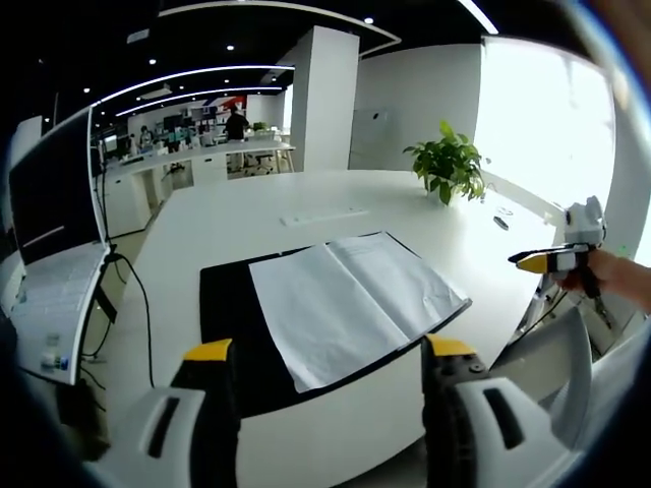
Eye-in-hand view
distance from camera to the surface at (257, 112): 557.5 cm.
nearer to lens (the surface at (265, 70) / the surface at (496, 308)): The surface at (496, 308).
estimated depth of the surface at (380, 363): 26.6 cm.
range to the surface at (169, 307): 30.6 cm.
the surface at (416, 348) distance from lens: 28.6 cm.
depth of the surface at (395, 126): 284.0 cm.
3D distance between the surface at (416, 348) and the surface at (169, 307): 43.7 cm.
